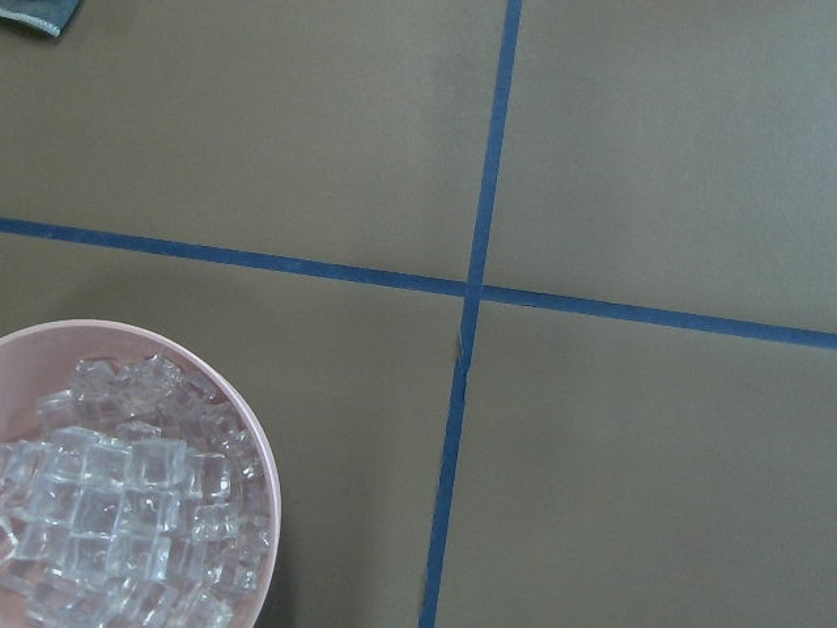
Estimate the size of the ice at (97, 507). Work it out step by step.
True size: about 2.4 cm
Edge pixels: (94, 533), (100, 489)
Apparent size = sqrt((100 - 94)^2 + (533 - 489)^2) = 44 px
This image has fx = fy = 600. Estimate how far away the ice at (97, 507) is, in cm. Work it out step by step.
Depth = focal length * true size / apparent size = 600 * 2.4 / 44 = 32.7 cm
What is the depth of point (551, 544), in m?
0.382
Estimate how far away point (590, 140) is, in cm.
41.1
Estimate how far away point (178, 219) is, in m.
0.412
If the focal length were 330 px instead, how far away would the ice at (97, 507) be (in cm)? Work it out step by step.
Depth = focal length * true size / apparent size = 330 * 2.4 / 44 = 18.0 cm
